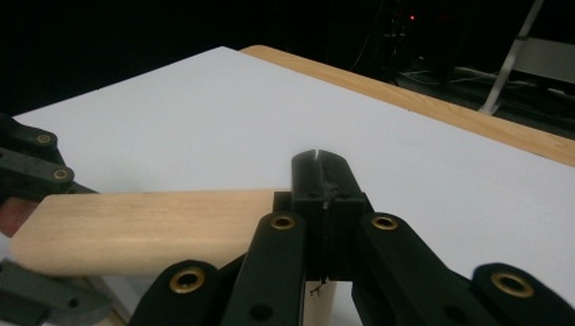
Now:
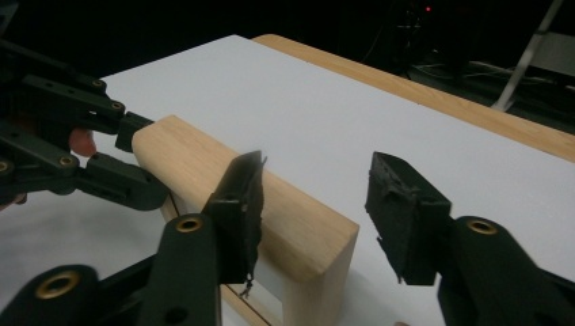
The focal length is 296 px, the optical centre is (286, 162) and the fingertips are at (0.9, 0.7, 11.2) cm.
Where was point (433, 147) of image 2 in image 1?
[426, 153]
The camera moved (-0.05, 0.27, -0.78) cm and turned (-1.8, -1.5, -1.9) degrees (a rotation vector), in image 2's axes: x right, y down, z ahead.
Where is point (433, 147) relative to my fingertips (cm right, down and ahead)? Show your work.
In image 1: (426, 153)
Lens distortion: small
With the camera's turn undone = (426, 153) rotated by (1.8, 1.5, 1.9) degrees = (436, 148)
Parallax in x = 436 - 433 = 3 px, too small to triangulate
Depth: about 32.9 cm
Right of the camera = (x - centre x) * depth / focal length = (433 - 286) * 32.9 / 296 = 16.3 cm
Down from the camera = (y - centre y) * depth / focal length = (147 - 162) * 32.9 / 296 = -1.7 cm
From the fingertips = (right, down, depth) - fingertips = (16.3, -1.7, 32.9) - (0.9, 0.7, 11.2) = (15.4, -2.4, 21.7) cm
Between the fingers? no
